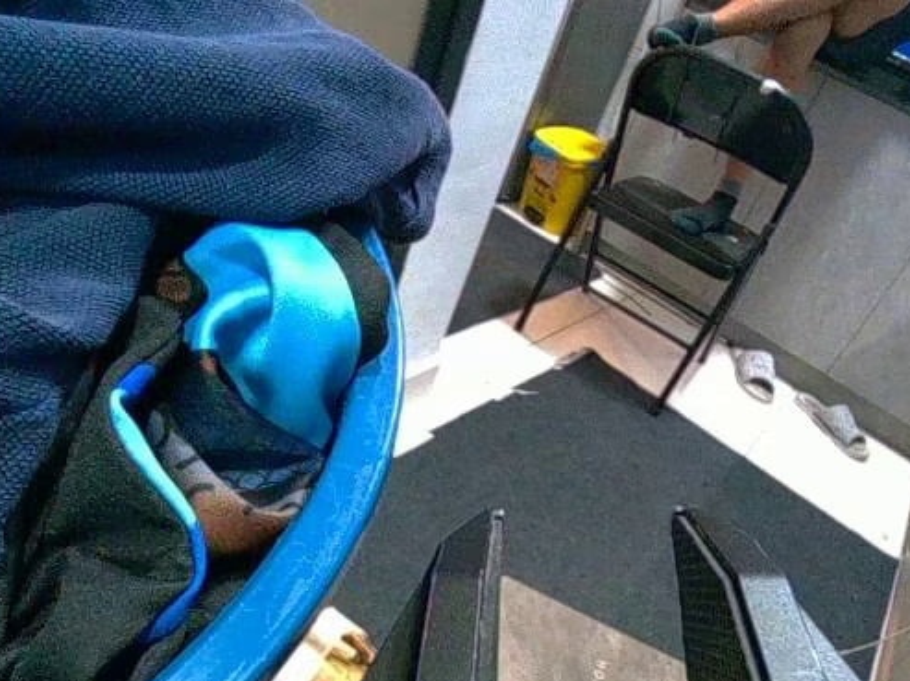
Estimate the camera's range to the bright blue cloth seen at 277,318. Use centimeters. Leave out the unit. 16.2
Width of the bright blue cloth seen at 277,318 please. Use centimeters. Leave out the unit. 4.5
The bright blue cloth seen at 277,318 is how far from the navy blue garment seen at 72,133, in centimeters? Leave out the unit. 5.3
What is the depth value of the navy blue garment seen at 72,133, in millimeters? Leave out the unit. 149
